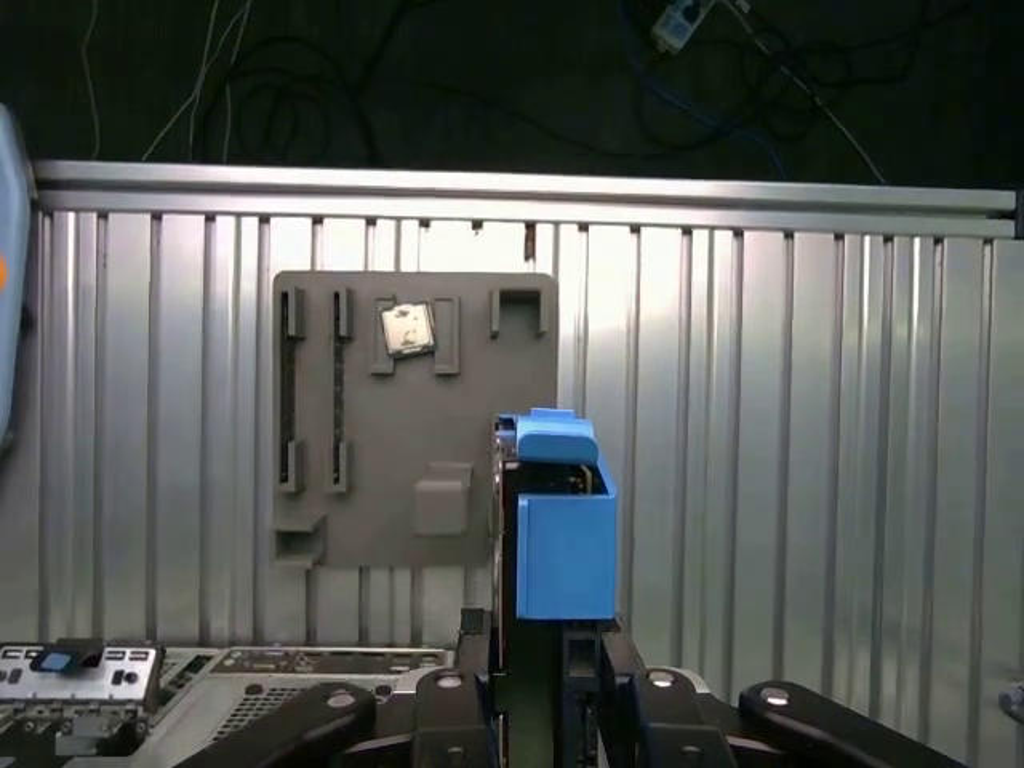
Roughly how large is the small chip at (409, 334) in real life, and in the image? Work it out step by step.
Actual span: about 3.5 cm
Opposite edges: (404, 305), (413, 354)
Apparent span = sqrt((413 - 404)^2 + (354 - 305)^2) = 50 px
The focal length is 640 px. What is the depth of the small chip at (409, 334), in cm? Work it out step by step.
Distance = focal length * actual span / apparent span = 640 * 3.5 / 50 = 44.8 cm
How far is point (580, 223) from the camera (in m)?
0.48
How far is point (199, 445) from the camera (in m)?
0.47
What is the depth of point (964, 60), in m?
1.31
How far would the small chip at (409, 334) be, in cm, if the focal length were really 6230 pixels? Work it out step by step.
Distance = focal length * actual span / apparent span = 6230 * 3.5 / 50 = 436.1 cm
